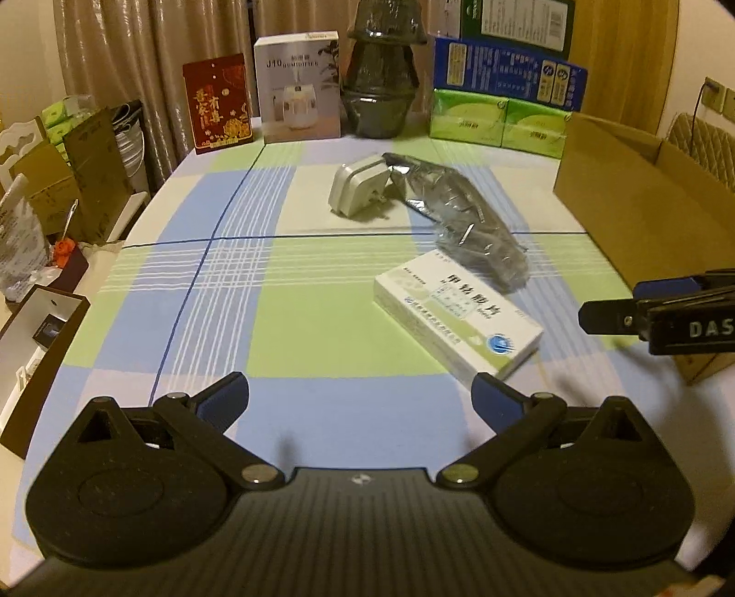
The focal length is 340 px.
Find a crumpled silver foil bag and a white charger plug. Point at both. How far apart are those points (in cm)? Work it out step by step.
Crumpled silver foil bag: pixel (464, 221), depth ≈ 28.6 cm
White charger plug: pixel (361, 191), depth ≈ 33.4 cm
Difference across the image ≈ 9.8 cm
Depth difference = 33.4 - 28.6 = 4.8 cm
Straight-line distance = √(difference across the image² + depth difference²) = √(9.8² + 4.8²) = 10.9 cm
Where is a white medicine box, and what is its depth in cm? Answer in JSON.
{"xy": [457, 317], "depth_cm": 23.1}
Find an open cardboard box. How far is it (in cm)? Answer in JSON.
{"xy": [643, 198], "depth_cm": 24.4}
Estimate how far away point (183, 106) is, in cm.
118.3
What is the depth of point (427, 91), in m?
0.494
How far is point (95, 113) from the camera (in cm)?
77.5
